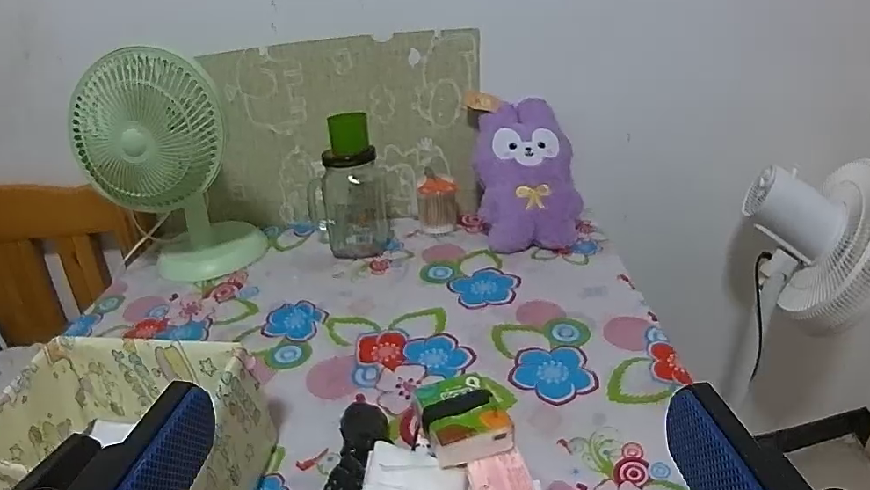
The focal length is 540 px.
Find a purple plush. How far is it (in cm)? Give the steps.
Position in the image: (527, 179)
Edge pixels: (476, 181), (571, 172)
Size in pixels = sqrt((571 - 476)**2 + (181 - 172)**2) = 95 px
Actual size ~ 13.0 cm
Distance = focal length * actual size / size in pixels = 540 * 13.0 / 95 = 73.9 cm
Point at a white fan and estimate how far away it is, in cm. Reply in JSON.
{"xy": [833, 245], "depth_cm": 64.3}
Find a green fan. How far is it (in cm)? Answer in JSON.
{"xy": [152, 157], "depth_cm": 57.4}
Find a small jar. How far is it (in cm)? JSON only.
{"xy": [438, 201], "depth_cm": 75.0}
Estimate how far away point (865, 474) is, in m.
0.978
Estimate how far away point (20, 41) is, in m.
0.710
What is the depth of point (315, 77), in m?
0.767
